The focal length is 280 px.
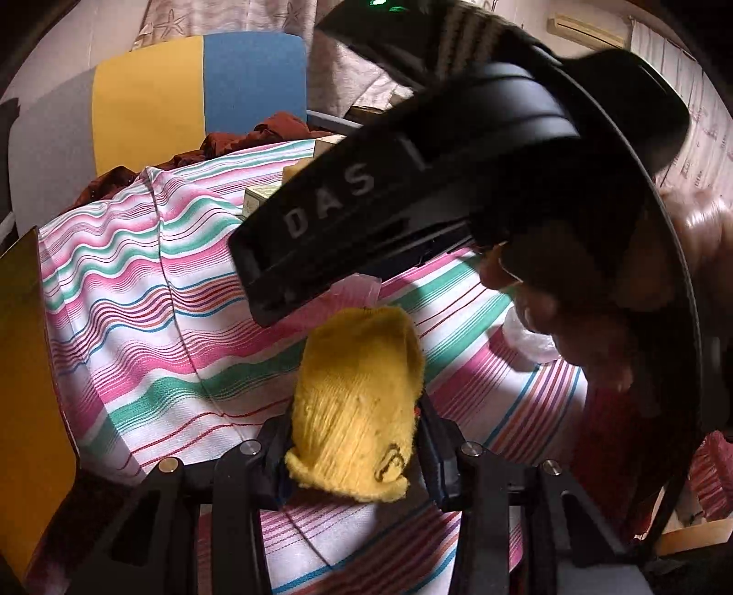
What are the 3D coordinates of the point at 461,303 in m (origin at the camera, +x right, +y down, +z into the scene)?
(0.073, -0.012, 0.194)

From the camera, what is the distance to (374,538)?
84 mm

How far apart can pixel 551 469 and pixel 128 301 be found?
22.9 cm

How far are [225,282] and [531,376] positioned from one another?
207 millimetres

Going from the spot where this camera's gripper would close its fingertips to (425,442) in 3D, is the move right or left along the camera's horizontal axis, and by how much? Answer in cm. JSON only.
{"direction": "right", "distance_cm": 2.2}

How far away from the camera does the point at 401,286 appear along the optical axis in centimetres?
19.4

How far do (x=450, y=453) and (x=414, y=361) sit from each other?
0.039 m

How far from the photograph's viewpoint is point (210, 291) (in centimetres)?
16.0

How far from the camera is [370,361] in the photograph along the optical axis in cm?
9.5

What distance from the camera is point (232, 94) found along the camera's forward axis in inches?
24.05

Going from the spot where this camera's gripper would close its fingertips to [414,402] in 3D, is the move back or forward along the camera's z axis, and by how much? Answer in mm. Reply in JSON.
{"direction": "back", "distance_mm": 31}

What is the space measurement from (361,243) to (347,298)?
0.294 feet

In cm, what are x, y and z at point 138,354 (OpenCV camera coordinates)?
(-11.5, 1.8, 11.2)

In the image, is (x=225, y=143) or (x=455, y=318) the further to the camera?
(x=225, y=143)

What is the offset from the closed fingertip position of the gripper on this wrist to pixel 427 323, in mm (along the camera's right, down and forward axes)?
(42, -33, 43)

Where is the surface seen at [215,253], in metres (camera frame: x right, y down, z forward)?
(-0.108, -0.050, 0.186)

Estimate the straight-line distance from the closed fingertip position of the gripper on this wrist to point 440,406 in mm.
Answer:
41

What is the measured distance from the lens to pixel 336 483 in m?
0.076

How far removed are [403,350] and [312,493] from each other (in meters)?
0.066

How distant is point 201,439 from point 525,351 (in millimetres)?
181

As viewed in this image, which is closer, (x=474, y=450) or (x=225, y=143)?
(x=474, y=450)

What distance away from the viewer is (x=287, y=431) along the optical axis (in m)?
0.089

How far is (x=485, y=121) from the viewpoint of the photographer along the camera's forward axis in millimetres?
38

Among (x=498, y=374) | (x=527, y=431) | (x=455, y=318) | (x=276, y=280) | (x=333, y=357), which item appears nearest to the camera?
(x=276, y=280)

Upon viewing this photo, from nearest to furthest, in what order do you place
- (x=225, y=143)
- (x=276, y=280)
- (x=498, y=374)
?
1. (x=276, y=280)
2. (x=498, y=374)
3. (x=225, y=143)

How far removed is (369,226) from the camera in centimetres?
5.4
